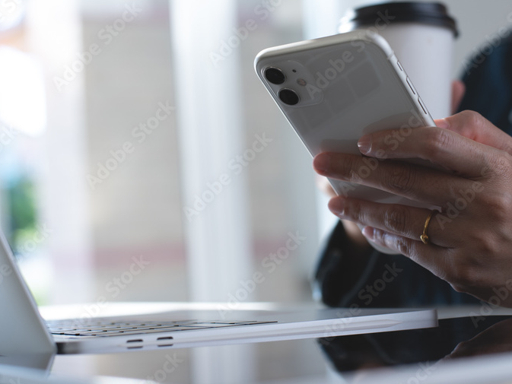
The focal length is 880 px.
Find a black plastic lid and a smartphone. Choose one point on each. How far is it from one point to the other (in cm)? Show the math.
Black plastic lid: pixel (402, 15), depth: about 69.4 cm
Smartphone: pixel (345, 98), depth: about 57.5 cm
Gap across the image: about 8.9 cm
Depth gap = 69.4 - 57.5 = 11.9 cm
Total distance = sqrt(gap across the image^2 + depth gap^2) = sqrt(8.9^2 + 11.9^2) = 14.9 cm
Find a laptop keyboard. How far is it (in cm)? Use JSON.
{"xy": [133, 325], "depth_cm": 59.0}
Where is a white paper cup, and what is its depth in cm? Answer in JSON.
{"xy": [415, 44], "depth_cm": 70.2}
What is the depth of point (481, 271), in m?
0.64
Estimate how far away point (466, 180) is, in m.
0.60
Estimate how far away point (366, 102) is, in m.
0.57
